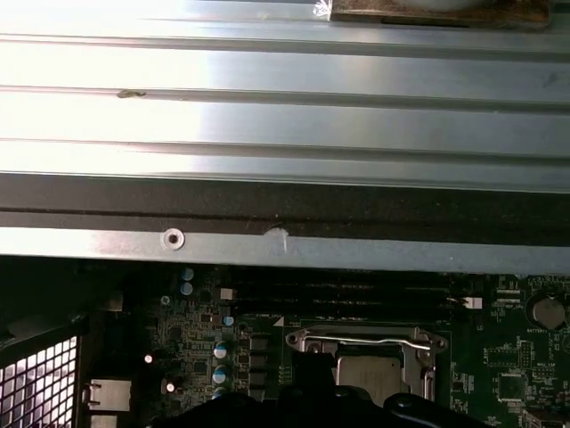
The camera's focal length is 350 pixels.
| measured depth of the spot at (444, 330) | 22 cm |
| measured depth of the spot at (410, 333) | 22 cm |
| measured depth of the spot at (366, 99) | 26 cm |
| measured depth of the spot at (204, 29) | 26 cm |
| measured depth of the spot at (20, 395) | 15 cm |
| measured depth of the spot at (248, 128) | 26 cm |
| the spot at (386, 107) distance to camera | 26 cm |
